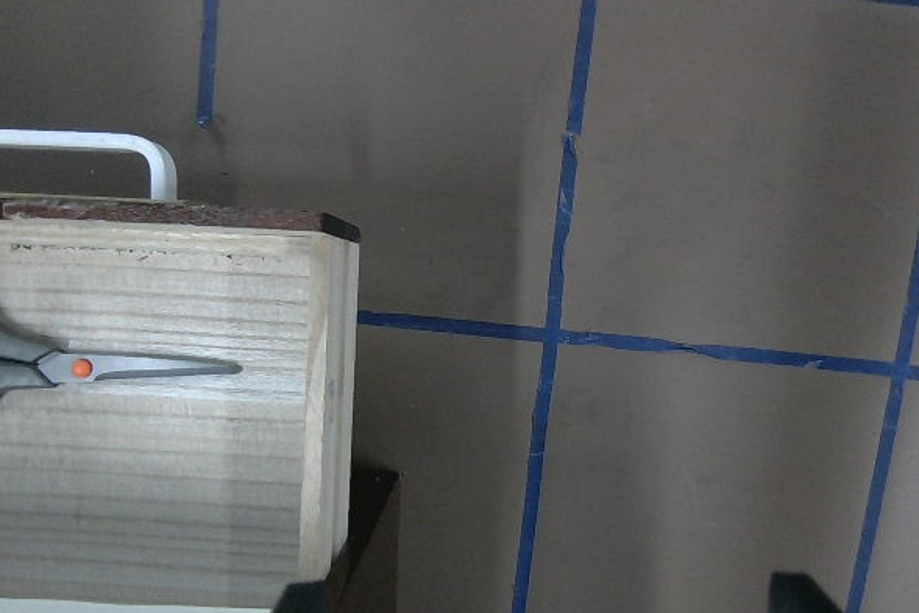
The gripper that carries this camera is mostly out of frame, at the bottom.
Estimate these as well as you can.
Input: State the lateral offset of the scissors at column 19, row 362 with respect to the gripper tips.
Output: 259 millimeters left.
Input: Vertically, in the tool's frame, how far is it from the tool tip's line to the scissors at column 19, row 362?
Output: 17 millimeters up.
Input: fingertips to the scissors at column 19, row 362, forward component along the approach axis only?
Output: 223 millimeters.
